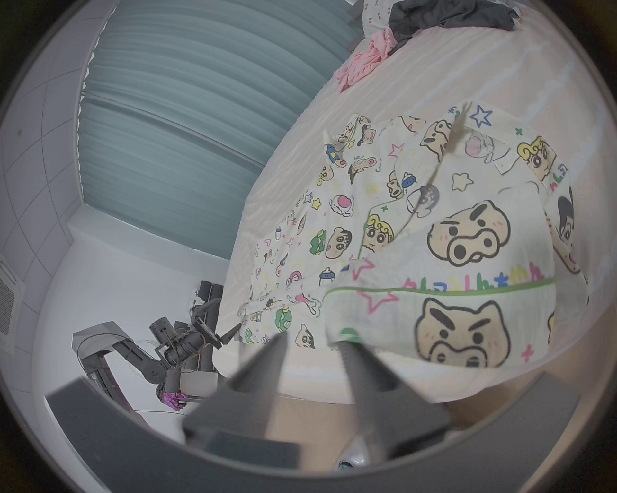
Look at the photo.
1. how much farther is the spot at pixel <377, 127> compared to the spot at pixel <419, 185>
Write numbers in words.
Seventy millimetres
2. how much farther is the spot at pixel <213, 257> compared to the spot at pixel <173, 130>
Write numbers in words.
One thousand three hundred five millimetres
3. how much farther is the spot at pixel <356, 139> compared to the spot at pixel <391, 200>
Write numbers in words.
One hundred one millimetres
